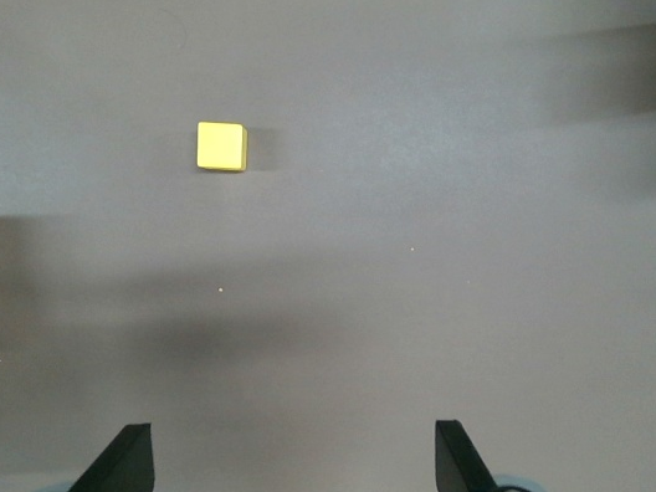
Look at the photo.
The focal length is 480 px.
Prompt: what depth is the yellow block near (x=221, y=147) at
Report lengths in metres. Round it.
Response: 0.54 m

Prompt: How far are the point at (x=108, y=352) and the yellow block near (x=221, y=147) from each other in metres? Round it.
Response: 0.31 m

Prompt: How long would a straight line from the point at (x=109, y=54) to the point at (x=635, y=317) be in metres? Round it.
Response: 0.73 m

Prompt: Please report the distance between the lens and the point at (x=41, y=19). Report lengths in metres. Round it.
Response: 0.58 m

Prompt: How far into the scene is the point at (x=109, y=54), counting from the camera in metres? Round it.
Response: 0.58 m

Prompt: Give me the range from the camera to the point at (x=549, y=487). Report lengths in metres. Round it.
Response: 0.63 m

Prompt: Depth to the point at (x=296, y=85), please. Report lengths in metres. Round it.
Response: 0.58 m

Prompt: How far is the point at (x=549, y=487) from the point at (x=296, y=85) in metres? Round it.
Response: 0.62 m

